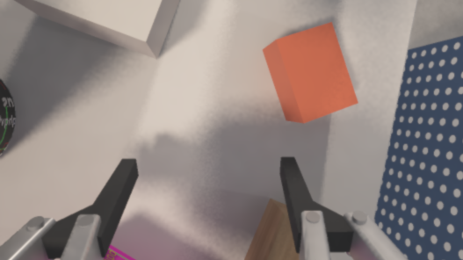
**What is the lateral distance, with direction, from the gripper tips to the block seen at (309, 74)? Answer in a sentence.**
The horizontal offset in the image from the tool tip to the block seen at (309, 74) is 4.6 centimeters to the right.

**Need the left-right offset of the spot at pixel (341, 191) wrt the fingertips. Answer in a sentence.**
The off-center distance of the spot at pixel (341, 191) from the gripper centerline is 6.9 centimeters to the right.

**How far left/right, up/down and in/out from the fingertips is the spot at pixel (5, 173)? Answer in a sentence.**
My fingers reach the spot at pixel (5, 173) once I move 9.5 centimeters to the left, 1.0 centimeters down and 1.2 centimeters forward.

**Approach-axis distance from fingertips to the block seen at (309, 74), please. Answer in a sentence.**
To be level with the block seen at (309, 74), the gripper must still advance 2.5 centimeters.

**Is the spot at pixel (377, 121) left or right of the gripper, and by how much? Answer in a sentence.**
The side offset from the fingertips to the spot at pixel (377, 121) works out to 9.2 centimeters to the right.

